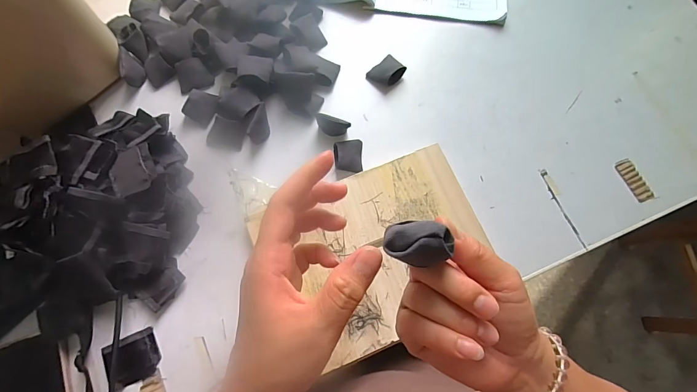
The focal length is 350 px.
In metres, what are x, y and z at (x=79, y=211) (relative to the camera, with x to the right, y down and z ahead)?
(-0.270, 0.015, 0.348)

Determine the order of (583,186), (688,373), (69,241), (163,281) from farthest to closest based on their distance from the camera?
(688,373) → (583,186) → (163,281) → (69,241)

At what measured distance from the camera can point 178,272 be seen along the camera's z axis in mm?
391

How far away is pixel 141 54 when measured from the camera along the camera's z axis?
0.459 meters

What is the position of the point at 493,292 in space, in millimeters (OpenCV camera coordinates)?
(83, 55, 199)

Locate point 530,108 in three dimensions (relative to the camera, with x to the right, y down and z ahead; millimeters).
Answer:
(243, -117, 462)

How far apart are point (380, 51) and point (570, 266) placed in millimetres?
1027

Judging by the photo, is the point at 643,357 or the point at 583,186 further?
the point at 643,357

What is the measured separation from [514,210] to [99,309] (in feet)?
1.621

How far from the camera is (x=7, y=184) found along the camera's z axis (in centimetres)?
34.6

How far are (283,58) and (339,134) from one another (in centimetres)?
12.5

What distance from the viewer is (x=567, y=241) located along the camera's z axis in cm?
41.9

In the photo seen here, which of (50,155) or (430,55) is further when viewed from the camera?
(430,55)

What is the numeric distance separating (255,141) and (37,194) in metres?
0.225

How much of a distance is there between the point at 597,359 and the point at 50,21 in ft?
4.921

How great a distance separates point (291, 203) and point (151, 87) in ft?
1.211

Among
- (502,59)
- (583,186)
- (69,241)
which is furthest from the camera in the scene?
(502,59)

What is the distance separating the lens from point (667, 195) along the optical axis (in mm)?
431

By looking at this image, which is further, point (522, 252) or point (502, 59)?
point (502, 59)

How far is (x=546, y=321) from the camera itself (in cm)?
112.4

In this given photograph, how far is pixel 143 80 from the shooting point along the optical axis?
1.488 feet

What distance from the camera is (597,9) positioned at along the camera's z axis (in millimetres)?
502

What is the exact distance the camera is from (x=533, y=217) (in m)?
0.428
